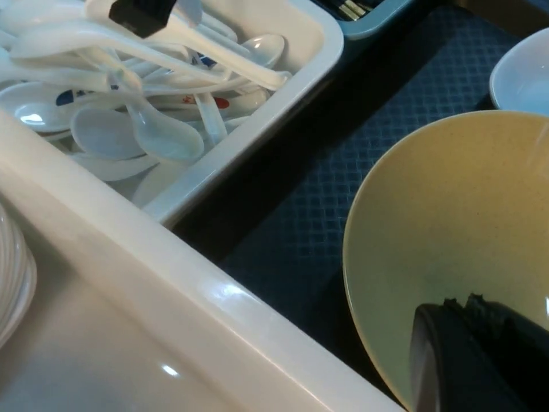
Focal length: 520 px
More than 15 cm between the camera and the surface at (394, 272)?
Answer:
Yep
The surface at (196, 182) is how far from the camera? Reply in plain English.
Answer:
It's 31.0 cm away.
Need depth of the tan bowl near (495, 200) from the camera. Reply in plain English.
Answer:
The camera is 38.0 cm from the tan bowl near (495, 200).
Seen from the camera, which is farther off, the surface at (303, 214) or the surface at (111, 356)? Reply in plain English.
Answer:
The surface at (303, 214), I'd say.
